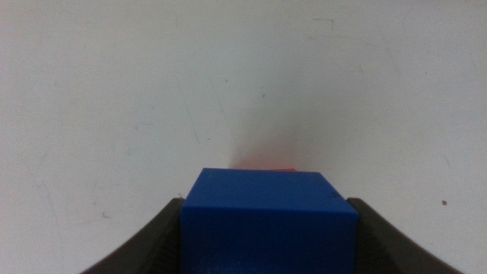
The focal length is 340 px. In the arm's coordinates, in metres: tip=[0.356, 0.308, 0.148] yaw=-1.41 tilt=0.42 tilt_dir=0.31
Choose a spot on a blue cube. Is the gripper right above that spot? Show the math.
Blue cube: at (265, 221)
Spot straight below the gripper: (262, 228)
Error right in the picture ≈ 0.000 m
Error up in the picture ≈ 0.003 m
Picture right, in the arm's axes = (cos(yaw), sin(yaw)) = (cos(-1.41), sin(-1.41)) = (0.160, -0.987)
Picture up, in the arm's axes = (-sin(yaw), cos(yaw)) = (0.987, 0.160)
Move = error right × picture right + error up × picture up = 0.000 × (0.160, -0.987) + 0.003 × (0.987, 0.160) = (0.003, 0.000) m
Goal = tip + move = (0.356, 0.308) + (0.003, 0.000) = (0.359, 0.308) m
Distance to move = √(0.003² + 0.000²) = 0.003 m
Lined up (within 0.02 m)? 0.003 < 0.02, so yes
